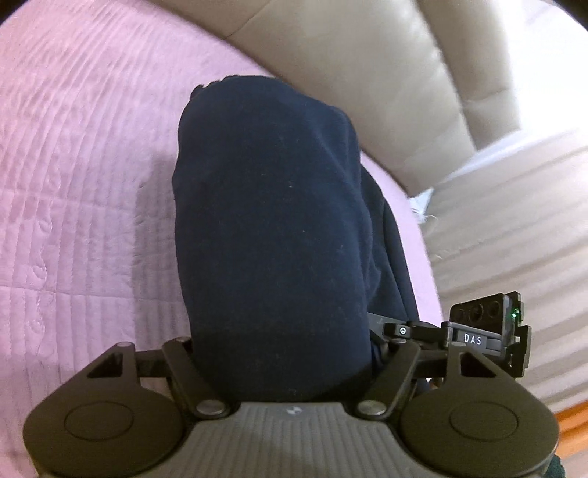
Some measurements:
Operator: Okay, point column 226, row 270 versus the beige leather headboard located at column 368, row 74: which one's closer to the camera?
Robot: point column 226, row 270
Operator: Which is nearer in depth, the folded dark navy garment located at column 272, row 228 or the pink quilted bedspread located at column 74, row 166?
Robot: folded dark navy garment
Operator: Report the point-to-point distance between the pink quilted bedspread located at column 74, row 166 and point column 517, row 275. (Unit: cm) Digits only.
Robot: 155.6
Operator: Could you check which is nearer to the camera, point column 81, row 356 or point column 517, row 275?
Robot: point column 81, row 356
Operator: What's the camera depth reading for point column 108, row 314 in cm? Digits only.
Robot: 14.2
